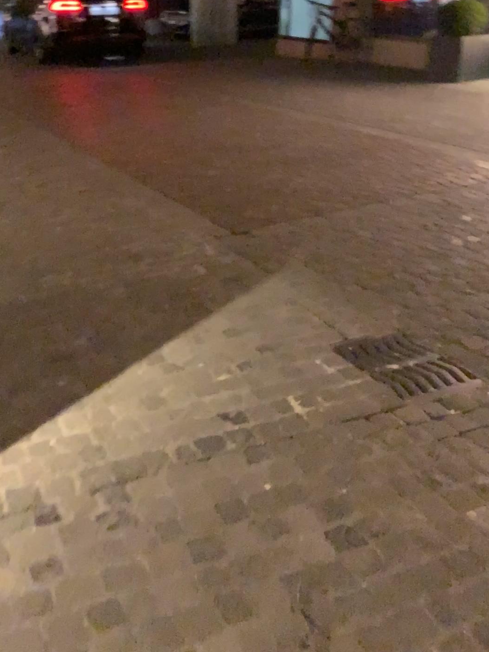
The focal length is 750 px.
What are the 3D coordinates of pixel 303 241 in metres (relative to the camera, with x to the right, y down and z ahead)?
(0.33, -0.48, 4.22)

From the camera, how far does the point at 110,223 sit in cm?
454

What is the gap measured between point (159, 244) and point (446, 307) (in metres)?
1.65

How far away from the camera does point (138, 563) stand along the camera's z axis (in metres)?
1.90

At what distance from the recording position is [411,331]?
3185 mm

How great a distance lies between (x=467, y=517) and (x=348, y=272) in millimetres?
1869

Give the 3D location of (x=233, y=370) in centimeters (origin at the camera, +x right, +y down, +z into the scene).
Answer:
(-4, 17, 286)

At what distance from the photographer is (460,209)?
463 cm

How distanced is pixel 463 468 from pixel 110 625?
114 centimetres

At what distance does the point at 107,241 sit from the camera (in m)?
4.25

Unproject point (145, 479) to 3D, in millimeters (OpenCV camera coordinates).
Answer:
(-289, 445, 2216)

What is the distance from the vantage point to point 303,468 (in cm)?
228

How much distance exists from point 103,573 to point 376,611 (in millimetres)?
650

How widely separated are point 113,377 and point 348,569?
4.02 ft

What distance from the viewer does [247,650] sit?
1.67 metres

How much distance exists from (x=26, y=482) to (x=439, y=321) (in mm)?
1884

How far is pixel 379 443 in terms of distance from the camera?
2415 mm

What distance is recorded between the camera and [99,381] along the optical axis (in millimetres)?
2758
